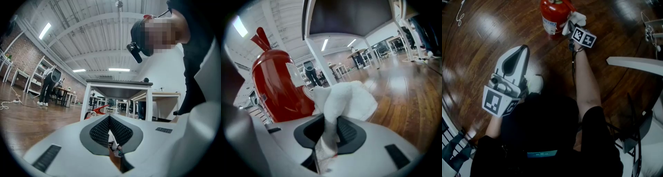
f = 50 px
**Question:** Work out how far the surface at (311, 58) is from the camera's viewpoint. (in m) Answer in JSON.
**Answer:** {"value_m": 3.73}

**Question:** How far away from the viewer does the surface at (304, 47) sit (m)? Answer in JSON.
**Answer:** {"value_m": 2.71}

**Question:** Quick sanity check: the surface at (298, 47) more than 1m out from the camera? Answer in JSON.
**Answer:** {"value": true}

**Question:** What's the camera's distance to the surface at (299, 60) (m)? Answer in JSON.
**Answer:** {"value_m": 3.26}

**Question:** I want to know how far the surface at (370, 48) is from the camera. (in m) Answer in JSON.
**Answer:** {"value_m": 0.75}

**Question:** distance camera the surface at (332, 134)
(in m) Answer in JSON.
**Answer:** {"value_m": 0.08}

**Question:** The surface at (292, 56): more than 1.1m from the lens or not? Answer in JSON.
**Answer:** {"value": true}

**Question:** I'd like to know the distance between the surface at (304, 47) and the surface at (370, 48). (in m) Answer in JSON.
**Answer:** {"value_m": 3.73}

